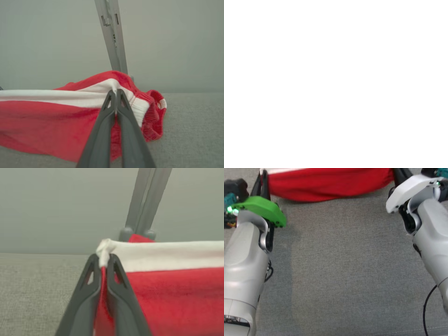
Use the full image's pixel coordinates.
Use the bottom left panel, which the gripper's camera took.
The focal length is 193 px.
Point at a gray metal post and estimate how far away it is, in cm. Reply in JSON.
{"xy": [156, 173], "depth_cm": 46.6}
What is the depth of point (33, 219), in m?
0.531
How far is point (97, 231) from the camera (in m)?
0.571
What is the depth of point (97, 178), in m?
0.468
